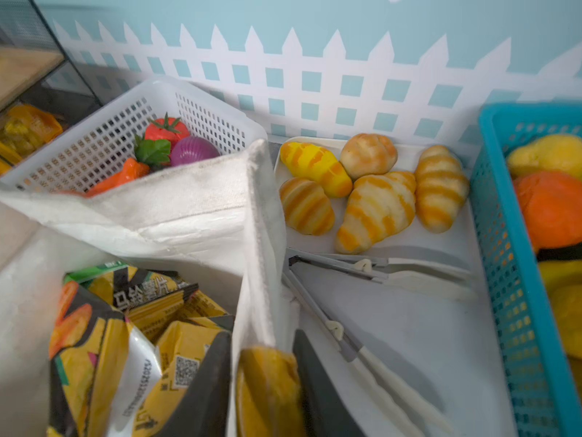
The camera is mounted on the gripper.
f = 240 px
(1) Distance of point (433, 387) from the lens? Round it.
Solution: Around 0.27 m.
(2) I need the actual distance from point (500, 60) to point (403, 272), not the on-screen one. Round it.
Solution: I get 0.25 m.
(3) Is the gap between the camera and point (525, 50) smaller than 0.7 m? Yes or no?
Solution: Yes
